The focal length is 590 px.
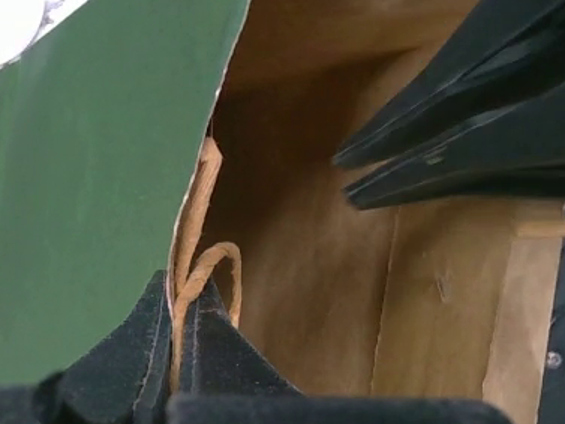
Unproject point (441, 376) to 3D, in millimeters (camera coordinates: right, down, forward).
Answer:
(51, 53, 197)

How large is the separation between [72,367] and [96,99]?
11.1 centimetres

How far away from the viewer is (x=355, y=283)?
0.224 m

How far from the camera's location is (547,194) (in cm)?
14.7

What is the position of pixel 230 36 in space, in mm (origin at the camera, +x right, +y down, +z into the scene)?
(-11, -38, 125)

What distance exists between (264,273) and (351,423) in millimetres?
217

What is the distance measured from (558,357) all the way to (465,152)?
0.980 feet

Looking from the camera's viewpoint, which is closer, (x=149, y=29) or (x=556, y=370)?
(x=149, y=29)

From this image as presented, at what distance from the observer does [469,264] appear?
19.7cm

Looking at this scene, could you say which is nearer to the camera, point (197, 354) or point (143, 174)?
point (197, 354)

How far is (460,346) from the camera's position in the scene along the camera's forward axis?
0.638 feet

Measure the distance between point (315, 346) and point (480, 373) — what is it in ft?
0.207

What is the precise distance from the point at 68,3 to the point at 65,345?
306 millimetres

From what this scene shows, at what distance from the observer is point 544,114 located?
113 mm

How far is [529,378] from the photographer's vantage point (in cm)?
18.6

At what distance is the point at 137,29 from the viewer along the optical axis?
6.38 inches

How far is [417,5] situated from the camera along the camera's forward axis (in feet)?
0.565

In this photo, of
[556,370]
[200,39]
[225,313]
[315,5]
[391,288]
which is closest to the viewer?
[225,313]

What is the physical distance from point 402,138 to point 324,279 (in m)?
0.093

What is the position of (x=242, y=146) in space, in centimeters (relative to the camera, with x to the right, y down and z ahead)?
(-1.9, -3.0, 26.6)

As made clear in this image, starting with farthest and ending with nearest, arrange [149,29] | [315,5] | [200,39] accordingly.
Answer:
[315,5] → [149,29] → [200,39]

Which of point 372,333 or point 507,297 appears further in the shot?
point 372,333

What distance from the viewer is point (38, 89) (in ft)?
0.737
